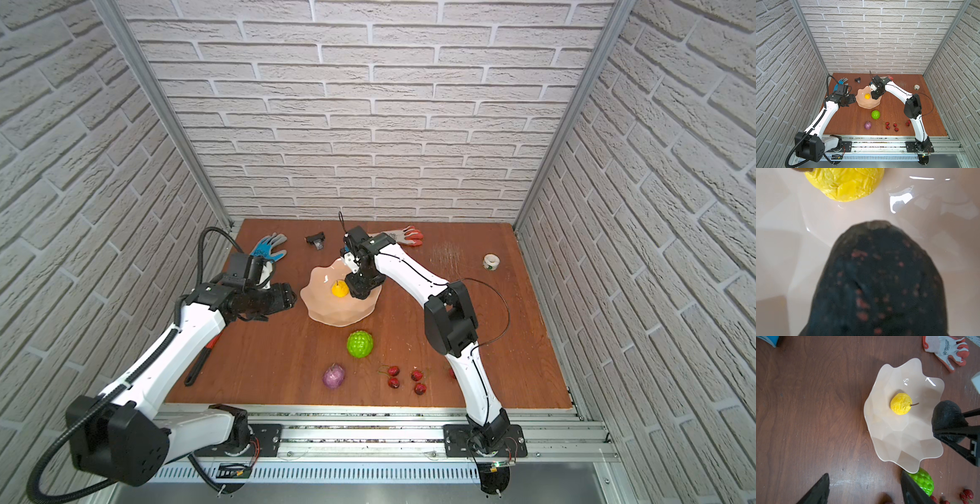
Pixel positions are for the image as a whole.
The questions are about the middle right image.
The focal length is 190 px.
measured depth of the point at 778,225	17.2 centimetres
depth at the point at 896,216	15.8 centimetres
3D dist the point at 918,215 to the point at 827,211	7.9 centimetres
